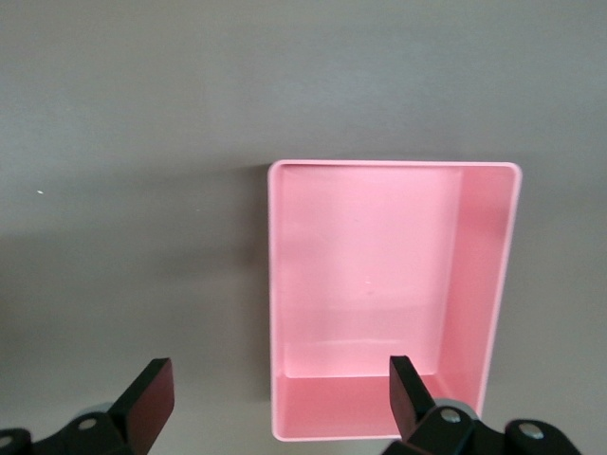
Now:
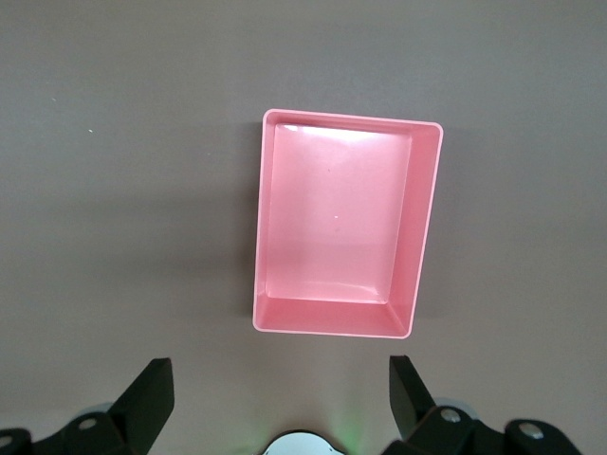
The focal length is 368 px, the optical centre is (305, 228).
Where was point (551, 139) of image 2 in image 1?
out of view
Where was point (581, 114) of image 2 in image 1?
out of view
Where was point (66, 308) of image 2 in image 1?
[35, 410]
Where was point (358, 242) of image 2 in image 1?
[398, 304]
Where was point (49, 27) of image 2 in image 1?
out of view
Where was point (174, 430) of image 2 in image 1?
out of view
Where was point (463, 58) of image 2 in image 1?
[529, 62]
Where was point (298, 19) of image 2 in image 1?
[305, 25]
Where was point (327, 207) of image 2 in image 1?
[356, 265]
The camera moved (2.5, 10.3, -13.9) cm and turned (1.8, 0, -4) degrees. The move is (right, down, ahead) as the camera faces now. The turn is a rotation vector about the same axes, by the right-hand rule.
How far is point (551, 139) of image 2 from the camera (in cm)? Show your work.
Match in image 1: out of view, so can't triangulate
Estimated depth ~ 59.2 cm
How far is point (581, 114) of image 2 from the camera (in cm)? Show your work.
Match in image 1: out of view, so can't triangulate
Estimated depth ~ 58.3 cm
